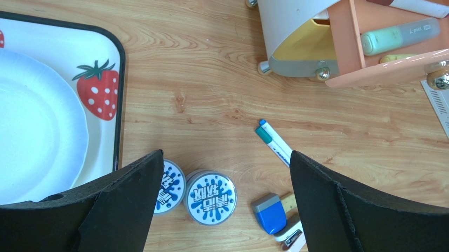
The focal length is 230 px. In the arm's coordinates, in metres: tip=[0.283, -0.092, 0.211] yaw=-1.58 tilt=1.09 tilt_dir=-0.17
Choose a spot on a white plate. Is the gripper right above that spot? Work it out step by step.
White plate: pixel (44, 135)
Going straight down, the gripper lands at: (186, 165)
Gap right in the picture ≈ -0.177 m
Gap up in the picture ≈ 0.030 m
Picture right, in the arm's axes = (cos(yaw), sin(yaw)) = (cos(-1.58), sin(-1.58)) = (-0.009, -1.000)
Picture up, in the arm's axes = (-sin(yaw), cos(yaw)) = (1.000, -0.009)
Move = gap right * picture right + gap up * picture up = -0.177 * (-0.009, -1.000) + 0.030 * (1.000, -0.009) = (0.032, 0.177) m
Goal = tip + move = (0.283, -0.092) + (0.032, 0.177) = (0.315, 0.085) m
Distance to move = sqrt(0.032^2 + 0.177^2) = 0.180 m
Lined up (within 0.02 m)? 0.180 >= 0.02, so no
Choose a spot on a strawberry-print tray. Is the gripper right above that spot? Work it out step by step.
Strawberry-print tray: pixel (77, 48)
Going straight down, the gripper lands at: (186, 165)
Gap right in the picture ≈ -0.158 m
Gap up in the picture ≈ 0.154 m
Picture right, in the arm's axes = (cos(yaw), sin(yaw)) = (cos(-1.58), sin(-1.58)) = (-0.009, -1.000)
Picture up, in the arm's axes = (-sin(yaw), cos(yaw)) = (1.000, -0.009)
Move = gap right * picture right + gap up * picture up = -0.158 * (-0.009, -1.000) + 0.154 * (1.000, -0.009) = (0.155, 0.157) m
Goal = tip + move = (0.283, -0.092) + (0.155, 0.157) = (0.438, 0.065) m
Distance to move = sqrt(0.155^2 + 0.157^2) = 0.221 m
Lined up (within 0.02 m)? 0.221 >= 0.02, so no
